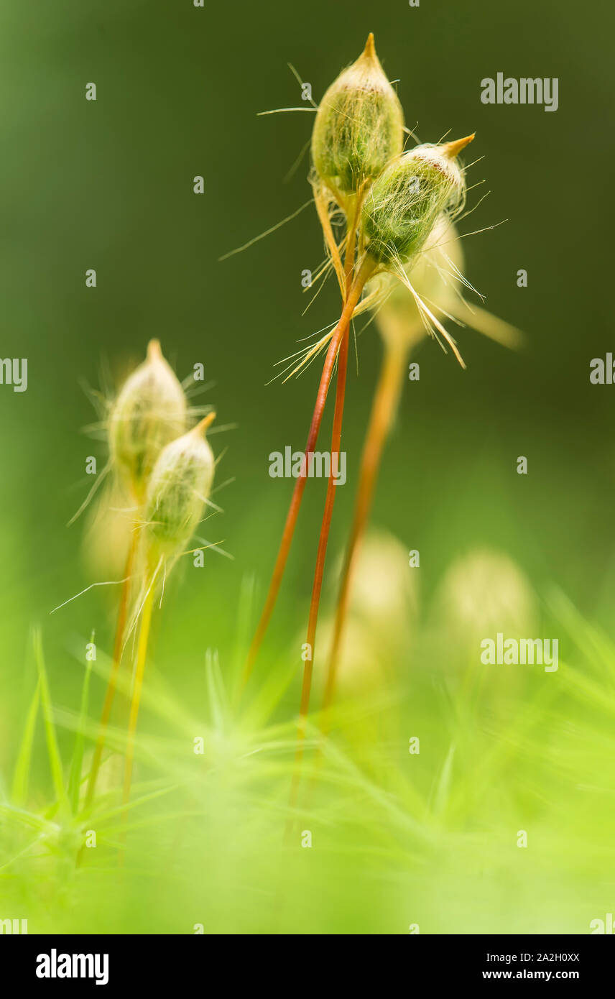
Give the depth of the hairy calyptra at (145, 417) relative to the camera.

4.8 centimeters

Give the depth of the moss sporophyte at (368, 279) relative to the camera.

4.5 centimeters

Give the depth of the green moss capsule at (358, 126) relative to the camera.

4.4 centimeters

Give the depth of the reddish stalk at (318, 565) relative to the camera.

4.4 centimeters

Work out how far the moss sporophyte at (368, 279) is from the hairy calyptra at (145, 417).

1.2 centimeters

